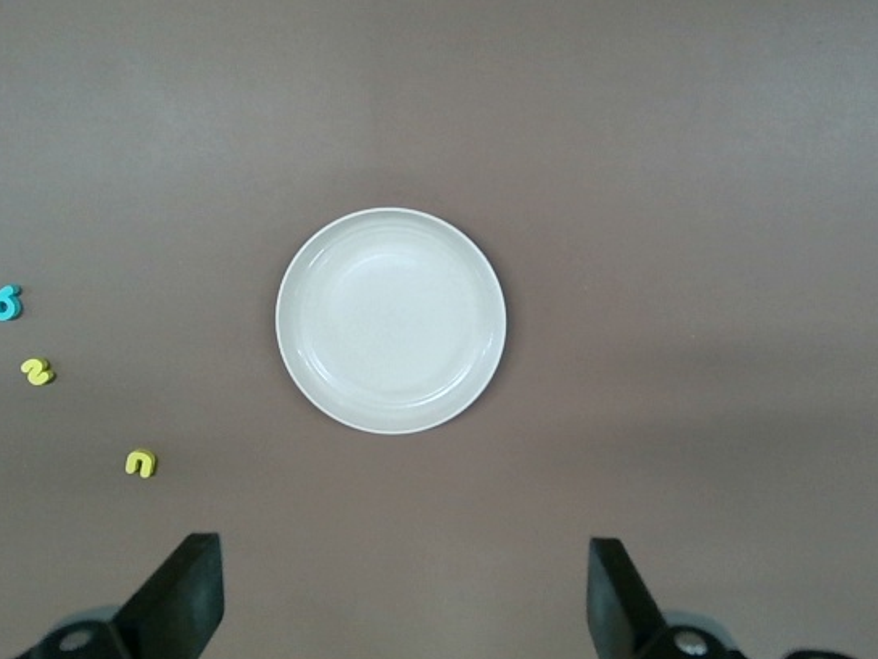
Find the beige plate and give the pixel.
Answer:
392,319
